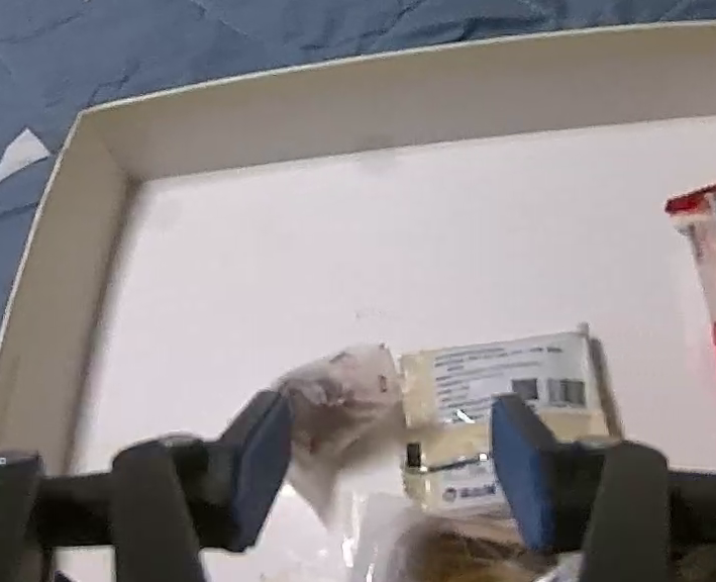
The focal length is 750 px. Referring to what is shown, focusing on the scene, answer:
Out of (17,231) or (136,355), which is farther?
(17,231)

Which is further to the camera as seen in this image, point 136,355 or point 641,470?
point 136,355

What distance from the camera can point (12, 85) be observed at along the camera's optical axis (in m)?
0.435

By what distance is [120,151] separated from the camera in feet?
1.129

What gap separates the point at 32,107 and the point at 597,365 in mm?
354

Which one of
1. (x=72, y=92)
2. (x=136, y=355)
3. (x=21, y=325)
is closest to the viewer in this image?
(x=21, y=325)

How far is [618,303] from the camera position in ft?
0.883

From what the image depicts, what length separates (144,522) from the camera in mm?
78

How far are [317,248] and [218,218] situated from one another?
5.4 centimetres

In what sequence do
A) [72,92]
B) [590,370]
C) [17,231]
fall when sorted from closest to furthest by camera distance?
1. [590,370]
2. [17,231]
3. [72,92]

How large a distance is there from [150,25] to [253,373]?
250 mm

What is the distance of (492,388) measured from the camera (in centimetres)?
25.6

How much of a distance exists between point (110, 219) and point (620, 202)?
0.763 feet

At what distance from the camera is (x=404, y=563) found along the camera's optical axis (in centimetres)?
21.0

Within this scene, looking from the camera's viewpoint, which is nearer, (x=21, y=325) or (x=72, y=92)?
(x=21, y=325)

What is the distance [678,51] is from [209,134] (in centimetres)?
21.1

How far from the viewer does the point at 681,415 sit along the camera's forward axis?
0.792 feet

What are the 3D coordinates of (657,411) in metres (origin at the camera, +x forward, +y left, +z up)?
(0.244, -0.104, -0.043)

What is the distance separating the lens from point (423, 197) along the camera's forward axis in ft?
1.033

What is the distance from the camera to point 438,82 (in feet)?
0.992

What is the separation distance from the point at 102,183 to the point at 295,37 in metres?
0.130

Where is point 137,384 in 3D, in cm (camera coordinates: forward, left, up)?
(30.1, 9.2, -4.0)

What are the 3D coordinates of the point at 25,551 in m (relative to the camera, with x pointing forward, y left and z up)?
(0.072, 0.036, -0.029)
